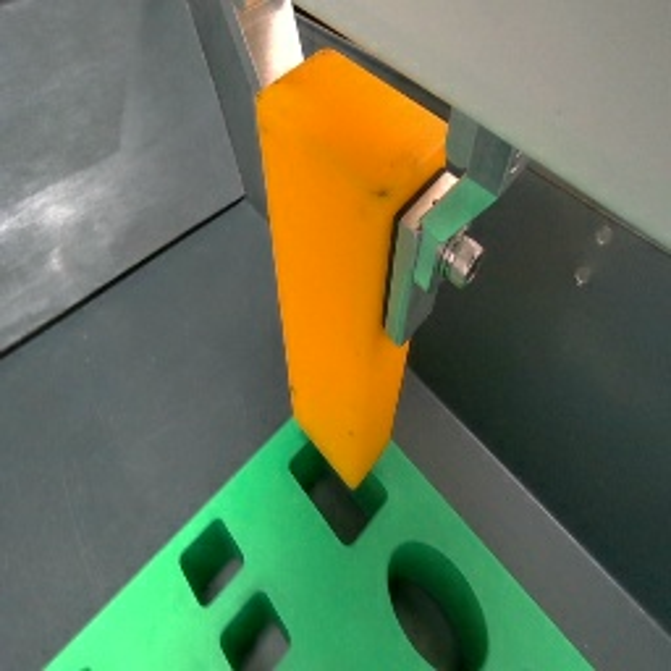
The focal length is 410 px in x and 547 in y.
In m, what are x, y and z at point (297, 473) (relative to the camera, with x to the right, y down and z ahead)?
(-0.019, 0.066, 0.261)

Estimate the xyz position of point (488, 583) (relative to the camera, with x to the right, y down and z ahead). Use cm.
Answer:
(8.3, 9.6, 20.9)

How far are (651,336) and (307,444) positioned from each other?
0.193 meters

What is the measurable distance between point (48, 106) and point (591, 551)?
51.5cm

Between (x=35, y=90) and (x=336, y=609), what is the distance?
0.418 m

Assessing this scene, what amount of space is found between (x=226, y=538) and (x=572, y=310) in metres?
0.228

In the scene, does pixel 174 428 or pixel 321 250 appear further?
pixel 174 428

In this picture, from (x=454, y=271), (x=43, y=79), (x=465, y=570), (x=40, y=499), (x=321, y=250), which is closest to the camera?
(x=454, y=271)

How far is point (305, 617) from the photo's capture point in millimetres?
202

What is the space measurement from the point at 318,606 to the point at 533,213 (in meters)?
0.205

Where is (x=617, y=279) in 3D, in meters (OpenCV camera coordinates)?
(0.156, -0.023, 0.218)

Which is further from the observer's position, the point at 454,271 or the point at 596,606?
the point at 596,606

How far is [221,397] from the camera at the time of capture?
0.328 meters

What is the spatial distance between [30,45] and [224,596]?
0.404 m

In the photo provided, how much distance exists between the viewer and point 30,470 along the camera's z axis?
0.980ft

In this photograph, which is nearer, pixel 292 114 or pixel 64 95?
pixel 292 114

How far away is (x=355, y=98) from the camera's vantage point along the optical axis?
126 mm

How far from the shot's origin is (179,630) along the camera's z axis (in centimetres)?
20.0

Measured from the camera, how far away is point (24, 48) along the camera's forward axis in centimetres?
36.9

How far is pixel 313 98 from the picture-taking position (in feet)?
0.417

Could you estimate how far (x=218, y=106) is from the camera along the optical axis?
17.48 inches

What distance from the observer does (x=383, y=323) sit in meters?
0.153

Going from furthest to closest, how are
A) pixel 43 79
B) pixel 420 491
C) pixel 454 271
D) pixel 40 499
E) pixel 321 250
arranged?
pixel 43 79
pixel 40 499
pixel 420 491
pixel 321 250
pixel 454 271
